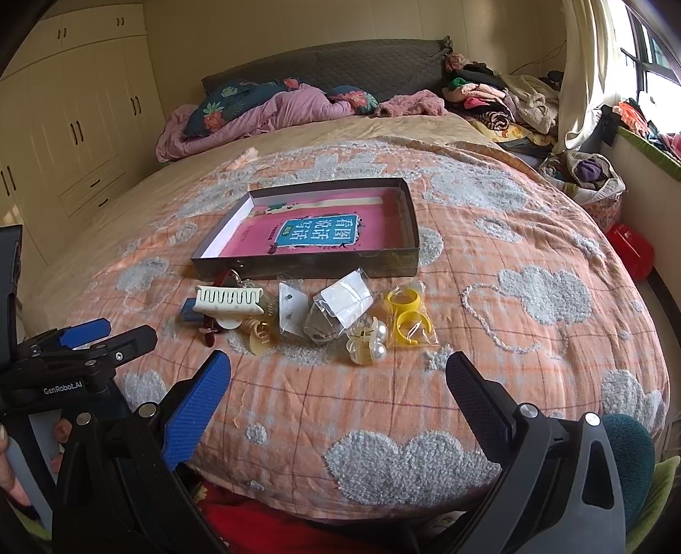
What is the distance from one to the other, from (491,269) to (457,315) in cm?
9.0

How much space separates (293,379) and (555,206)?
549mm

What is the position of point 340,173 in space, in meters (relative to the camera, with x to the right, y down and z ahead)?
(0.000, -0.246, 0.600)

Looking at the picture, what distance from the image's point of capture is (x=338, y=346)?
10.18 inches

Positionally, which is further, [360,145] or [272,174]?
[360,145]

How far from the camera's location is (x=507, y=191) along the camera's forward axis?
0.45m

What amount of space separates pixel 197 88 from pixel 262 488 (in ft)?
9.92

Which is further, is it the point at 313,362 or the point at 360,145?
the point at 360,145

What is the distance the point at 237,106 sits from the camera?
1.30m

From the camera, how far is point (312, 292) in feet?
1.04

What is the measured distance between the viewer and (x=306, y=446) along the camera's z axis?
19.3 centimetres

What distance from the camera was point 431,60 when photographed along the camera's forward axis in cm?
144.6

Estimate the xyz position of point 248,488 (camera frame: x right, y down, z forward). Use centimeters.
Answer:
(-9.7, 22.4, 20.2)

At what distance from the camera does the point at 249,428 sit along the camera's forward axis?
20.8 centimetres

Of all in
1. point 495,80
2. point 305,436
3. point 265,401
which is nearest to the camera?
point 305,436

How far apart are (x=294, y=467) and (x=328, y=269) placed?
21.9 centimetres

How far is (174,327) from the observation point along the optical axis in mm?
296

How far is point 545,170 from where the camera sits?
1110mm

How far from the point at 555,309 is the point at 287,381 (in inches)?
12.43

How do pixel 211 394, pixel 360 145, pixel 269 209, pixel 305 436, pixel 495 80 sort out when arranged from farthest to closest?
pixel 495 80, pixel 360 145, pixel 269 209, pixel 305 436, pixel 211 394

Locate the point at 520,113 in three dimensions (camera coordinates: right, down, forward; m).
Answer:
(1.127, -1.024, 1.132)

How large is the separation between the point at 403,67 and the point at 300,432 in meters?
2.25

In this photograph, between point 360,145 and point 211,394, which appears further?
point 360,145
